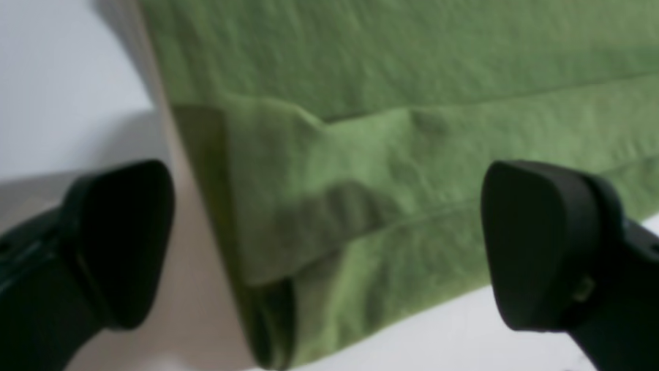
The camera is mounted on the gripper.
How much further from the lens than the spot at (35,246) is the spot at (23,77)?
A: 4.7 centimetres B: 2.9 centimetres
A
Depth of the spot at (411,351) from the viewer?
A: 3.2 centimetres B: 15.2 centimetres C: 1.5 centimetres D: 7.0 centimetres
B
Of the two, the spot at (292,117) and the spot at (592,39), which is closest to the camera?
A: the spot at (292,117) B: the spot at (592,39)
A
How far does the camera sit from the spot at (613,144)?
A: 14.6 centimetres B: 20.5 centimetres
B
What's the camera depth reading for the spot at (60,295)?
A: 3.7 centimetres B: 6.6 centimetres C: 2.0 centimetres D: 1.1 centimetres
B
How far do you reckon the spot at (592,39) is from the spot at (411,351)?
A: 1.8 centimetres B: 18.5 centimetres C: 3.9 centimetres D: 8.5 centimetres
B
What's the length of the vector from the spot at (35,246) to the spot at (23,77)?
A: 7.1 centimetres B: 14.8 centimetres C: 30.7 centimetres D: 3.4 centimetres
A
